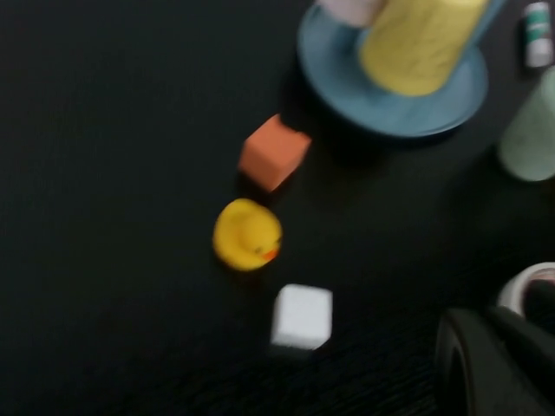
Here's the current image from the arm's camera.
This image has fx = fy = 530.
> To set a block down between the white cube near [301, 327] and the mint-green cup in the image, which side of the white cube near [301, 327] should it go on, left or right?
Right
> Counting pixel columns from the left edge, does the white cube near [301, 327] sit in a lower-numbered column than the mint-green cup?
Yes
